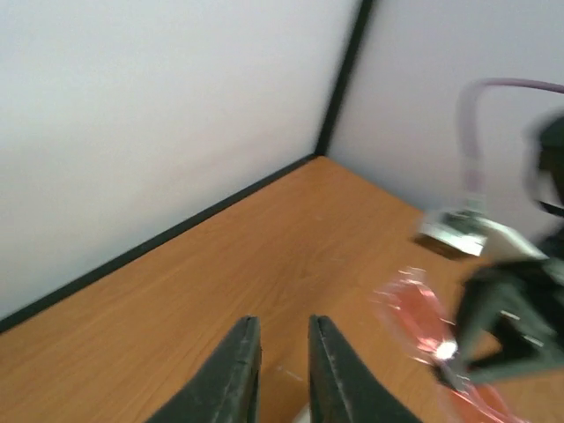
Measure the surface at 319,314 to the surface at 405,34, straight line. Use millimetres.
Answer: 568 millimetres.
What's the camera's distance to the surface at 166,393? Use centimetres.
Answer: 38.0 centimetres.
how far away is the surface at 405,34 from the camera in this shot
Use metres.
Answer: 0.682 metres.
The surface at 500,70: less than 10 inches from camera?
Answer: No.
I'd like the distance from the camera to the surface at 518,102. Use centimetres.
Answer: 61.5 centimetres.
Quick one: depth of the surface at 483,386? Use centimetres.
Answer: 24.4 centimetres.
